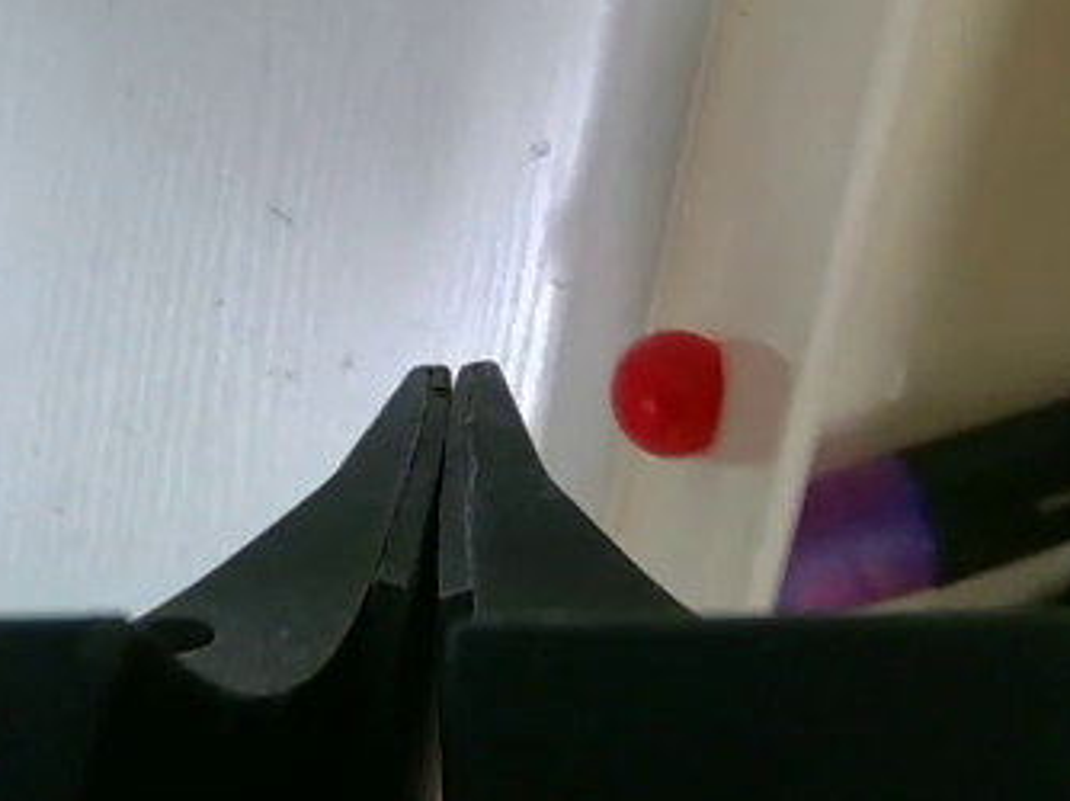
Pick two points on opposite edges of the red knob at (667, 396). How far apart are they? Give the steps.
True size ≈ 1.8 cm
Edge pixels: (667, 331), (667, 456)
Size in pixels = 456 − 331 = 125 px
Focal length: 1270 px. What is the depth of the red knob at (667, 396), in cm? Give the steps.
Distance from the camera = focal length × true size / size in pixels = 1270 × 1.8 / 125 = 18.3 cm
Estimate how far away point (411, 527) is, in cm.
9.7
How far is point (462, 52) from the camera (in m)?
0.211
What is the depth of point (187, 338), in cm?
22.2
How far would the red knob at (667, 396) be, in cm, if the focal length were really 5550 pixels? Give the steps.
Distance from the camera = focal length × true size / size in pixels = 5550 × 1.8 / 125 = 79.9 cm
